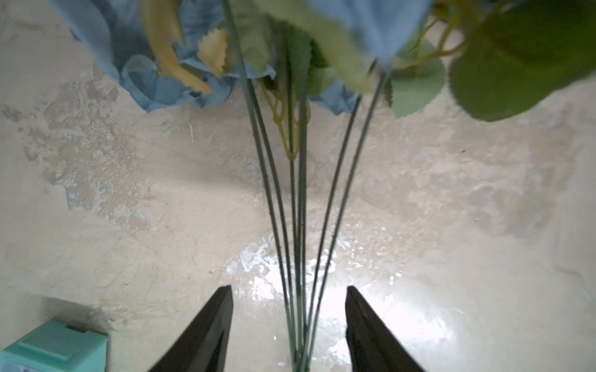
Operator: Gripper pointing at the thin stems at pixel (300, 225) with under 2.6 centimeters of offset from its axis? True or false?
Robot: True.
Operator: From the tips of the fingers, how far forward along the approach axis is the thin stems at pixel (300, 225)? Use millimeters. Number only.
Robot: 54
